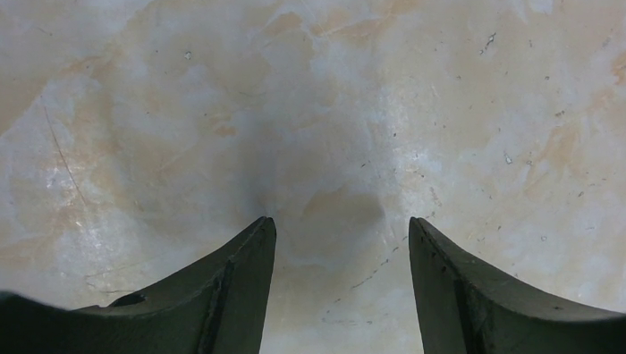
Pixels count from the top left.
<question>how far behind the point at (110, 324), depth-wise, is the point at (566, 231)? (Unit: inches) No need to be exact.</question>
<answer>Around 5 in.</answer>
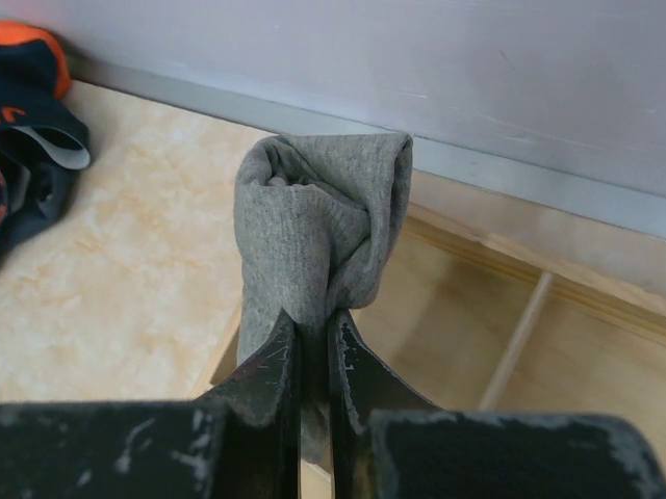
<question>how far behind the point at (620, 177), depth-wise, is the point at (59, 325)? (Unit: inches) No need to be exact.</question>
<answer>Around 4 in.</answer>
